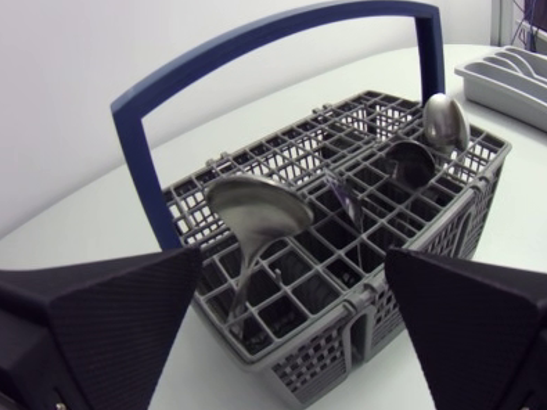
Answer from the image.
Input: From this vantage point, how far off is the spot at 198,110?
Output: 58.0 cm
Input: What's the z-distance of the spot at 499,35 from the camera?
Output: 66.3 cm
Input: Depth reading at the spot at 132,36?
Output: 43.9 cm
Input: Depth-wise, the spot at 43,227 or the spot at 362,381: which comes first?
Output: The spot at 362,381
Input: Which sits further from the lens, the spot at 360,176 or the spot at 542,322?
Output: The spot at 360,176
